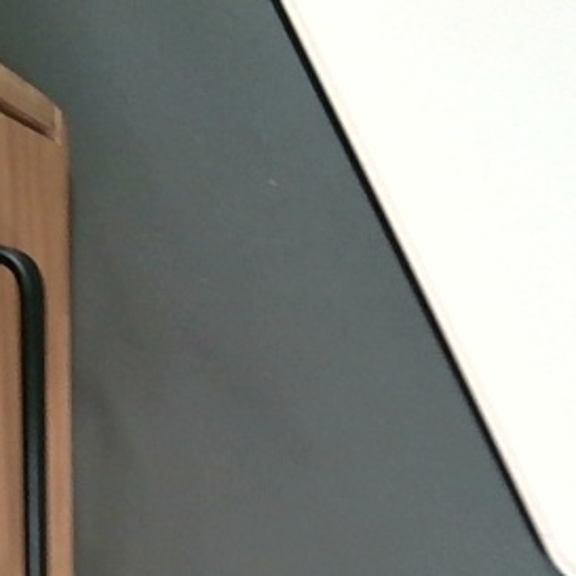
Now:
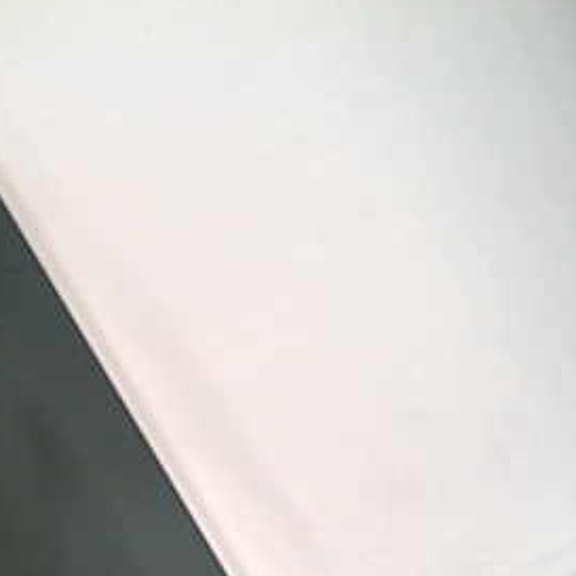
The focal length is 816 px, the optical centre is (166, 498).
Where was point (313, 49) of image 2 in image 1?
out of view
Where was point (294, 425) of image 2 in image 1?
out of view
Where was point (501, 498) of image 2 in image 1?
out of view
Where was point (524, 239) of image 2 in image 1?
out of view
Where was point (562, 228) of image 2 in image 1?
out of view
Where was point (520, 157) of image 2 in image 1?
out of view
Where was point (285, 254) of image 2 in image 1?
out of view
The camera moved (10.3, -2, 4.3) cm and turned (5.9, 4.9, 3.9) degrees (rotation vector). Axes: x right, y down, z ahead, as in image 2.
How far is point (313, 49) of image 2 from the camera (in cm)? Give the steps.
Same point in image 1: out of view, so can't triangulate
Depth: about 34.0 cm
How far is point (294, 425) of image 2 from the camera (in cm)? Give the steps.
Same point in image 1: out of view, so can't triangulate
Depth: about 36.1 cm
